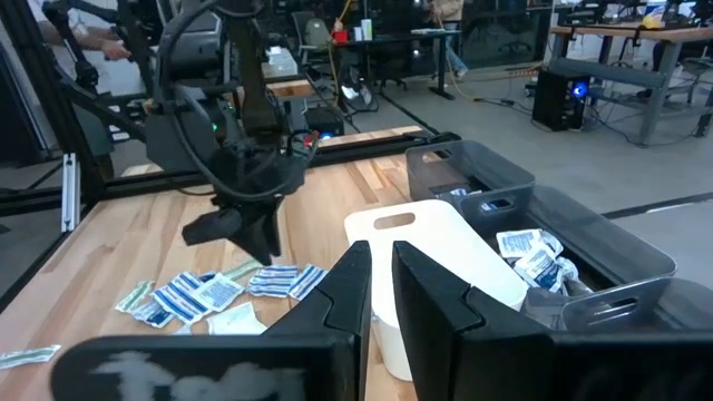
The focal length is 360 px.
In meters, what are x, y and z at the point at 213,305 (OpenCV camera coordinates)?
(-0.172, 0.128, 0.437)

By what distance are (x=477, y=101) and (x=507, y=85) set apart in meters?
0.713

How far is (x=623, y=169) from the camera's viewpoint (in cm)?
238.7

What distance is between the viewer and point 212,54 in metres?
0.328

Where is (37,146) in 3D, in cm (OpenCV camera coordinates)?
(-299.4, -50.5, 336.9)

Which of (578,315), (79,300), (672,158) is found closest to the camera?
(578,315)

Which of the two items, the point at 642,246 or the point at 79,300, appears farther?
the point at 79,300

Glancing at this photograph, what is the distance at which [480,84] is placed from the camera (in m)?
4.582

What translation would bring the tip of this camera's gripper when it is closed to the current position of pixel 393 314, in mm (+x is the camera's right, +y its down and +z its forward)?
(23, 81, 206)

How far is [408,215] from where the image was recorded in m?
0.470

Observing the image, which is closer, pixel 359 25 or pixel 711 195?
pixel 711 195

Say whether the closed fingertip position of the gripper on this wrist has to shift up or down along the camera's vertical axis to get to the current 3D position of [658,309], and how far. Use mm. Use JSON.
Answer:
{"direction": "down", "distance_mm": 82}

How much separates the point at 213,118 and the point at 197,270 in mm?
269

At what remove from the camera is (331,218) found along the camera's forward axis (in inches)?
23.79

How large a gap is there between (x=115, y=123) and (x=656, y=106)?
3144mm

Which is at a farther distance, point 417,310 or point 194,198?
point 194,198

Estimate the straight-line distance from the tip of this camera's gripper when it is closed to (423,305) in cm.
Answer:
3.4

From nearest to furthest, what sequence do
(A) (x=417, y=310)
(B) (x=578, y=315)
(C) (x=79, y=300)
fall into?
(A) (x=417, y=310), (B) (x=578, y=315), (C) (x=79, y=300)

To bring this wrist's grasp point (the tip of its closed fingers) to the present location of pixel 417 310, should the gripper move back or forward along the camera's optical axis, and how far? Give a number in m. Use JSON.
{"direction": "back", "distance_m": 0.028}

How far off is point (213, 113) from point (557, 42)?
3.651m

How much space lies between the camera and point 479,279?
34.9 centimetres

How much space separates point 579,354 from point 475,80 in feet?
16.802

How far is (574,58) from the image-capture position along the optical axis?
3.187 meters

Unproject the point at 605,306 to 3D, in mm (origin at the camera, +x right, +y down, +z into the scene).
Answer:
(215, 92, 307)

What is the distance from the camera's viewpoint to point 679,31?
1898mm

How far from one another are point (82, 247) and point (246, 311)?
353 millimetres

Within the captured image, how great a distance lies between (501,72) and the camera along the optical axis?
15.060 feet
